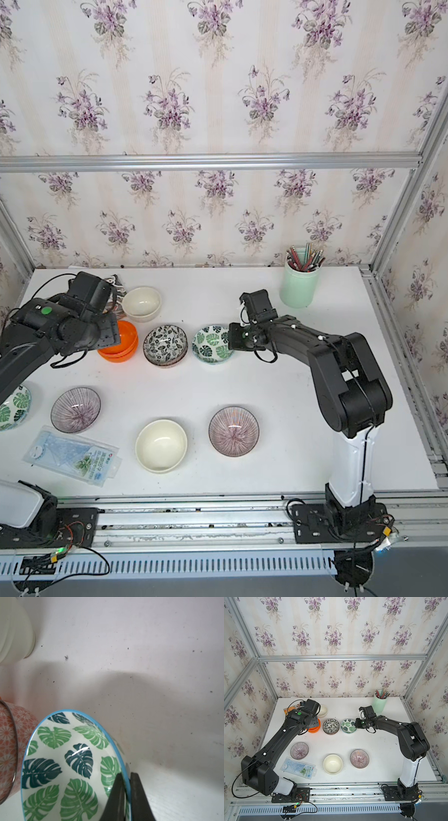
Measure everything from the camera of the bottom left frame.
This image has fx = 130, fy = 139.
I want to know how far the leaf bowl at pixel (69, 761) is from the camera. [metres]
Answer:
0.151
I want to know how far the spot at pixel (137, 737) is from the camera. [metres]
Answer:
0.130
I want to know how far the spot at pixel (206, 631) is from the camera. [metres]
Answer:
0.103
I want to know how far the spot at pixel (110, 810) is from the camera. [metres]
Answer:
0.062
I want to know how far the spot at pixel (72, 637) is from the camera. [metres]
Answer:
0.189
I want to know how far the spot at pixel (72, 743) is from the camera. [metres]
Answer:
0.147
